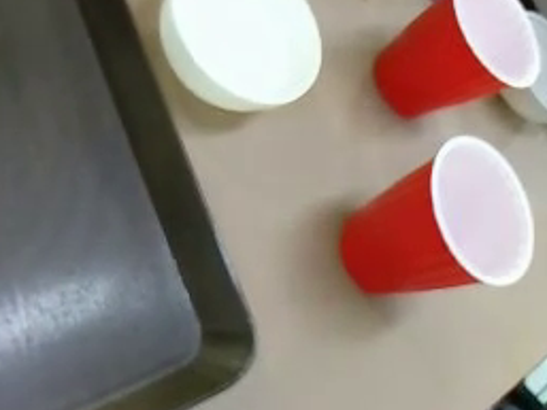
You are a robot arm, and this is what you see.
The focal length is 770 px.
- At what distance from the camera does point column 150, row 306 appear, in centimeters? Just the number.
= 46.8
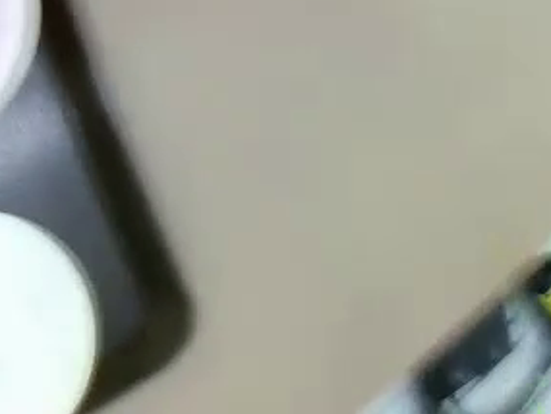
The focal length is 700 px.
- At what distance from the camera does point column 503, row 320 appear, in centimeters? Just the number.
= 77.4
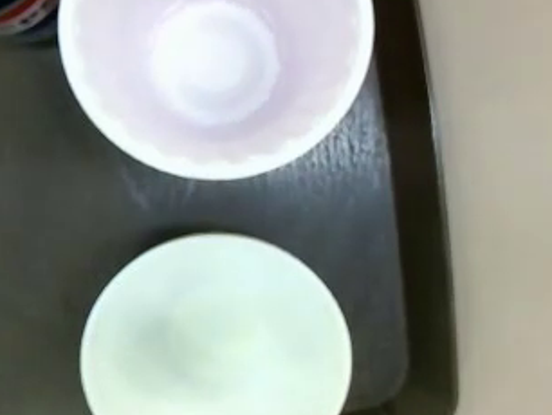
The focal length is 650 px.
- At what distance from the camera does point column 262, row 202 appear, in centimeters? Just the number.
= 32.4
